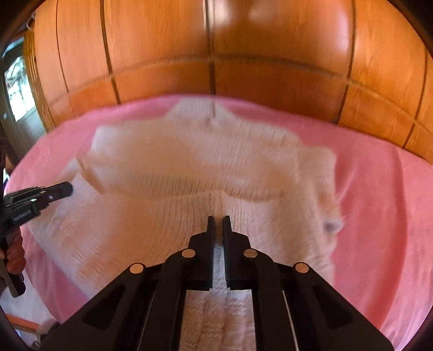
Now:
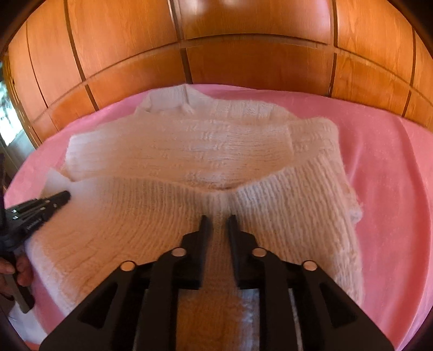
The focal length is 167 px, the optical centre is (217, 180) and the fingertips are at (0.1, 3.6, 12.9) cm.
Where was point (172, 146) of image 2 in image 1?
[196, 154]
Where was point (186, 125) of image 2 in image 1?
[211, 138]
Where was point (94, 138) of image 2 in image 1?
[122, 133]
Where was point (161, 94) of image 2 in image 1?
[191, 105]
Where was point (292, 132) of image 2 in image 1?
[299, 156]
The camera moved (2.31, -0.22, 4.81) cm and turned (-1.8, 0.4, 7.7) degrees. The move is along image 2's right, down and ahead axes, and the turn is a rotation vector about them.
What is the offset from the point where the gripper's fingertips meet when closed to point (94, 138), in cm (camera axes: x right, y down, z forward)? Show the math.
Match in image 1: (122, 133)
Lens distortion: too large to triangulate
Depth by eye: about 22.6 cm
Right of the camera: about -21.6 cm
Down from the camera: about -7.5 cm
Offset = (right, down, depth) - fingertips = (-21.6, -7.5, 22.6) - (0.1, 3.6, 12.9) = (-21.7, -11.1, 9.7) cm
Is that point where the fingertips would close? no
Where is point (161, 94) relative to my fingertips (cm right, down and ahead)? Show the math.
Match in image 1: (191, 105)
Lens distortion: too large to triangulate
Depth by eye: about 25.9 cm
Right of the camera: about -10.0 cm
Down from the camera: about -15.6 cm
Offset = (right, down, depth) - fingertips = (-10.0, -15.6, 25.9) - (0.1, 3.6, 12.9) = (-10.1, -19.2, 13.0) cm
Is that point where the fingertips would close? no
